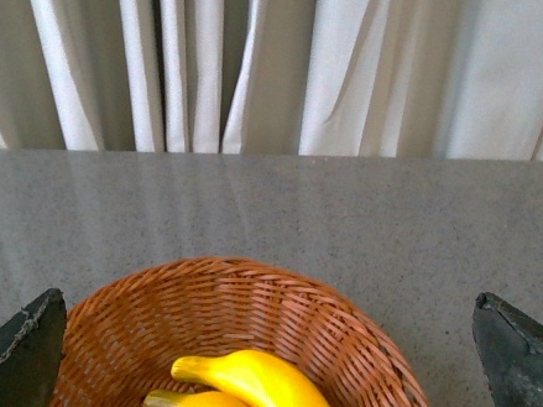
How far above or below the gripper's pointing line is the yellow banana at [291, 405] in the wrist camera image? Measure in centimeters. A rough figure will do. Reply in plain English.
Around 17 centimetres down, I think.

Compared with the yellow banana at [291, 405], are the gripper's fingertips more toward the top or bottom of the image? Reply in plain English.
The gripper's fingertips are nearer the top of the image than the yellow banana at [291, 405].

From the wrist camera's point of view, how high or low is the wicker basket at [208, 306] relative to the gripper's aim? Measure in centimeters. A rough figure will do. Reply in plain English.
That's 18 centimetres down, gripper frame.

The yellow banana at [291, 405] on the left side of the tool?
Nope.

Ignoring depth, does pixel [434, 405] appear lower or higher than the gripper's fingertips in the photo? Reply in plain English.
Pixel [434, 405] is lower in the photo.

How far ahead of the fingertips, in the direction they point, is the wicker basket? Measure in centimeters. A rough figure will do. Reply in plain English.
20 centimetres or so.

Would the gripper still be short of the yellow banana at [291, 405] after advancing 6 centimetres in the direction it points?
Yep.

